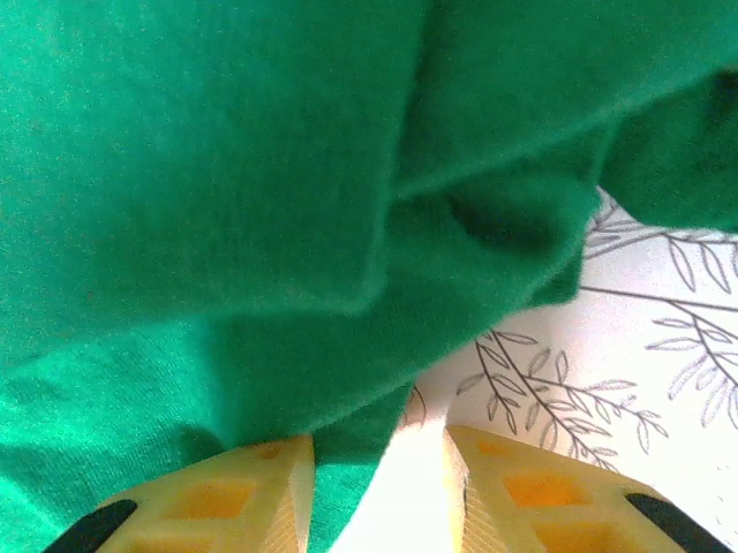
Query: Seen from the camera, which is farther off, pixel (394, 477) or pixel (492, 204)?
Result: pixel (394, 477)
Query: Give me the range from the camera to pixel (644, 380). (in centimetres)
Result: about 8.3 centimetres
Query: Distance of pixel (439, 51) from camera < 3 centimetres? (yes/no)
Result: no
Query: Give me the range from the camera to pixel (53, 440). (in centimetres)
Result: about 8.9 centimetres
